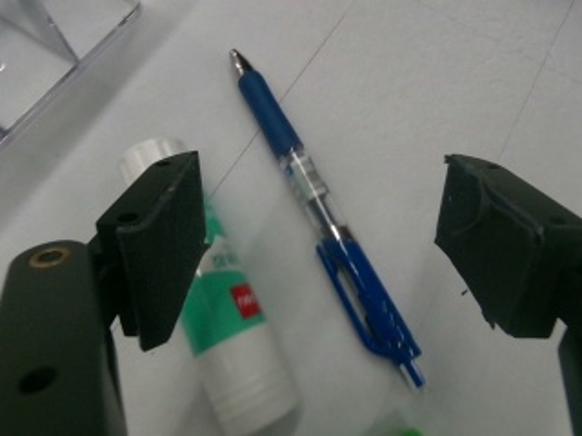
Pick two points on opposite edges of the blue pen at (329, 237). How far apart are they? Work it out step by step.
True size: about 13.4 cm
Endpoints: (239, 78), (414, 386)
Size in the image = sqrt((414 - 239)^2 + (386 - 78)^2) = 354 px
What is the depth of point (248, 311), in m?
0.118
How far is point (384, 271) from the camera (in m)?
0.147
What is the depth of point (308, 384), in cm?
13.3
